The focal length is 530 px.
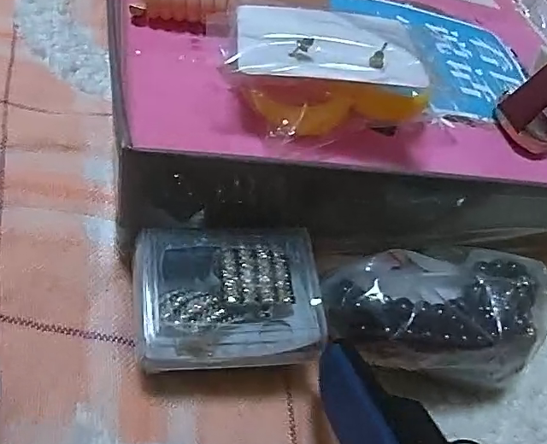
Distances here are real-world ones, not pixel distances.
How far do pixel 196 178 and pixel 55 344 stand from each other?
54mm

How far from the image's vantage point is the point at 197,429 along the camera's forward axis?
12.0 centimetres

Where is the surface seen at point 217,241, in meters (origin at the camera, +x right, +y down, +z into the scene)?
(-0.013, 0.005, 0.126)

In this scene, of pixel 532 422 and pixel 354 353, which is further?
pixel 532 422

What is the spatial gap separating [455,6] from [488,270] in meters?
0.219

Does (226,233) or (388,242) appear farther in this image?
(388,242)

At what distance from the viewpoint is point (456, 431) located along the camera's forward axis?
14.3 cm

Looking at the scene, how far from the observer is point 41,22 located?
0.185 meters

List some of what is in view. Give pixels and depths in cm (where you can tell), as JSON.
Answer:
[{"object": "shallow grey box", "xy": [410, 207], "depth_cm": 13.7}, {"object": "orange hair tie", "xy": [184, 2]}]

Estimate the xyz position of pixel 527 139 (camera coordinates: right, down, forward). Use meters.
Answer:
(0.117, -0.036, 0.218)

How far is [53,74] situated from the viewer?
171 millimetres

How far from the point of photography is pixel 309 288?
125 mm

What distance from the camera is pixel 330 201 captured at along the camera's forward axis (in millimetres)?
128

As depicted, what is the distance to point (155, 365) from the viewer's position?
0.380 ft

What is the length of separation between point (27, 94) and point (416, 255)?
134 millimetres

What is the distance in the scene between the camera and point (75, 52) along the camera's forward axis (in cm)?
18.1

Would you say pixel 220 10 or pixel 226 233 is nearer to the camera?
pixel 226 233

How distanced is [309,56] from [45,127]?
3.48 inches
